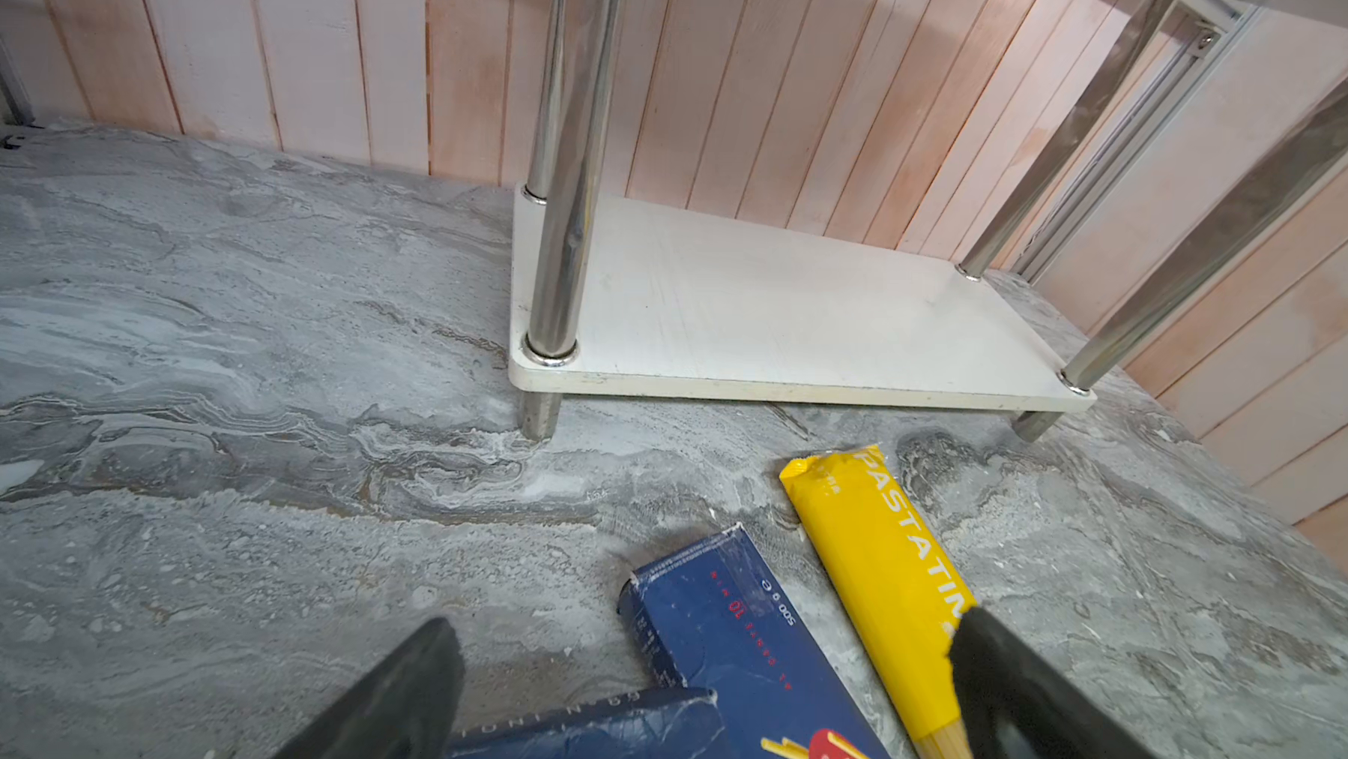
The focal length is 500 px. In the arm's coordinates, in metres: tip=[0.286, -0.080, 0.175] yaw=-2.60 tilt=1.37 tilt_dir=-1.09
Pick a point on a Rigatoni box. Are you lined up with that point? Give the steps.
Rigatoni box: pixel (593, 745)
Where the gripper would land if it went straight down: below the image
Offset right in the image ≈ -0.005 m
Offset up in the image ≈ 0.010 m
Image right, in the arm's axes = (cos(yaw), sin(yaw)) = (cos(-2.60), sin(-2.60)) = (-0.857, -0.516)
Image up, in the arm's axes = (-sin(yaw), cos(yaw)) = (0.516, -0.857)
Move = offset right * image right + offset up * image up = -0.005 * (-0.857, -0.516) + 0.010 * (0.516, -0.857) = (0.009, -0.006) m
New position = tip + move = (0.286, -0.080) + (0.009, -0.006) = (0.295, -0.086) m
Distance to move = sqrt(0.009^2 + (-0.006)^2) = 0.011 m
Lined up (within 0.02 m)? 0.011 < 0.02, so yes
